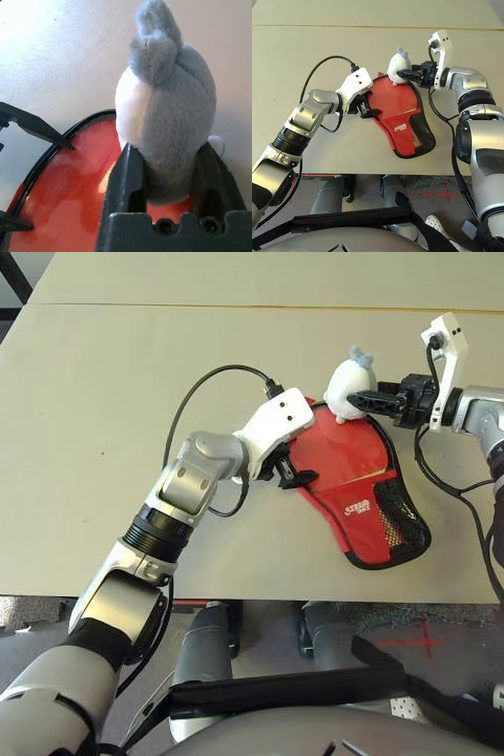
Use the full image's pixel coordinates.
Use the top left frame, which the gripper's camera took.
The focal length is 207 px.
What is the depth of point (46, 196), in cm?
19.4
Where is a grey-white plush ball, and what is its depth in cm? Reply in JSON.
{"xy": [168, 99], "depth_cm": 9.2}
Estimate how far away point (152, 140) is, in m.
0.10
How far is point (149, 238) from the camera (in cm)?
5.6
